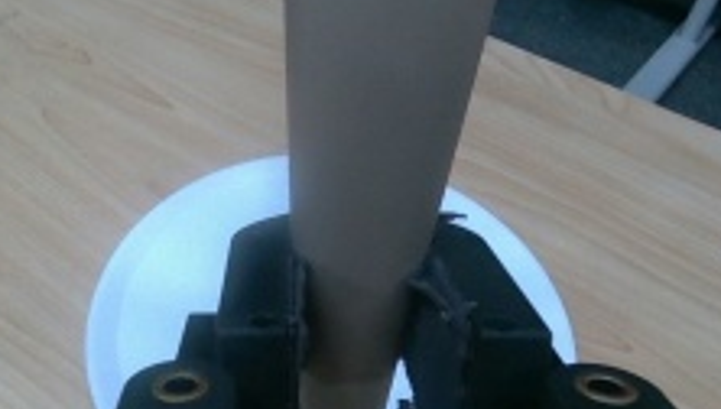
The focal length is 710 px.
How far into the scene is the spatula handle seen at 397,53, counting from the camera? The distance between the lens and the spatula handle seen at 397,53 is 7 cm.
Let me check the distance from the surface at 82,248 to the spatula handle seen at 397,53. Taking depth into account, the surface at 82,248 and the spatula handle seen at 397,53 are 30 cm apart.
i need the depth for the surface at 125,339 Relative to the camera, the surface at 125,339 sits at a depth of 29 cm.
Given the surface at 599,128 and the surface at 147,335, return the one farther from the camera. Out of the surface at 599,128 and the surface at 147,335, the one further from the camera is the surface at 599,128.
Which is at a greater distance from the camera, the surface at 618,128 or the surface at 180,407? Of the surface at 618,128 and the surface at 180,407, the one farther from the camera is the surface at 618,128.
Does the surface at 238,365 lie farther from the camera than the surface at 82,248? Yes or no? No
